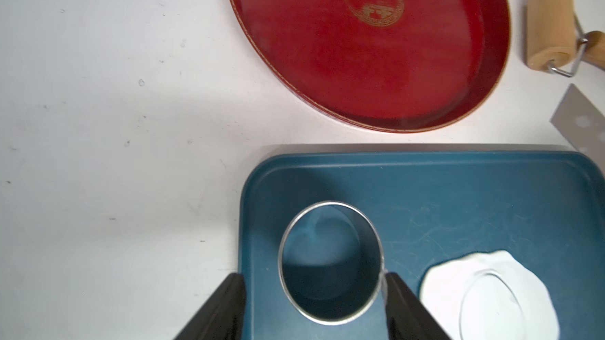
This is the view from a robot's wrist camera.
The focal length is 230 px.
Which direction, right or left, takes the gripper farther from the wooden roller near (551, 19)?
Left.

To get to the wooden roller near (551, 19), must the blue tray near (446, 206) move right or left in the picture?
Right.

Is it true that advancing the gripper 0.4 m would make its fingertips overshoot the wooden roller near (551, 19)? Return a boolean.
True

